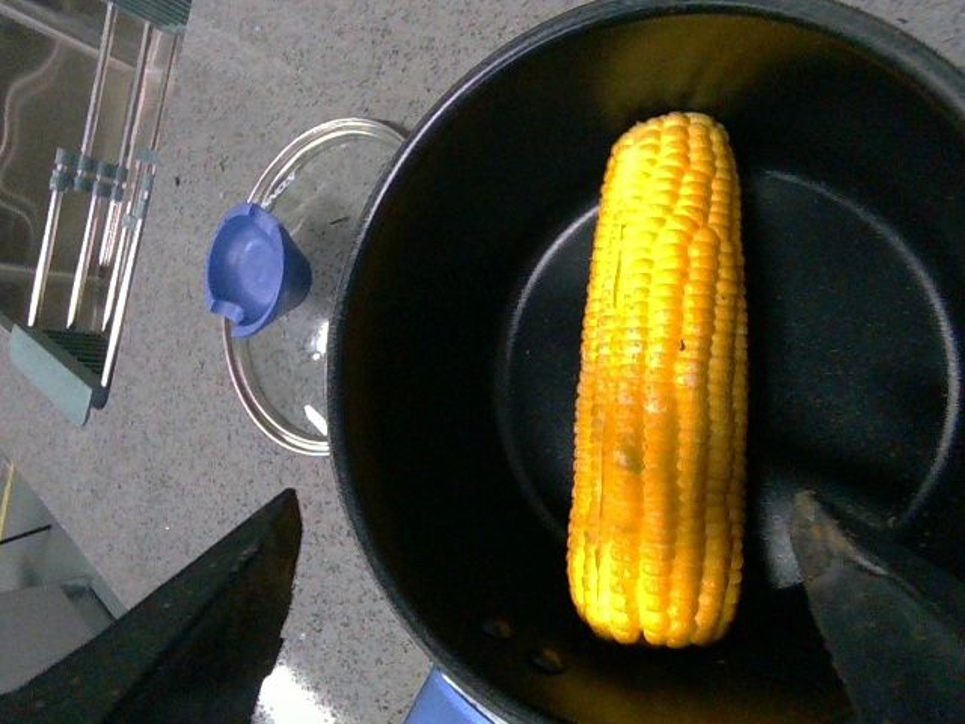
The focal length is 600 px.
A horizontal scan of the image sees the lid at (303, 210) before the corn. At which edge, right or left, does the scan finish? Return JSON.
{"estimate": "right"}
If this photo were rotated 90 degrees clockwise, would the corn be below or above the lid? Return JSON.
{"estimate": "below"}
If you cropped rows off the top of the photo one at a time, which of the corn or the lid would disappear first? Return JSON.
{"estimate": "the lid"}
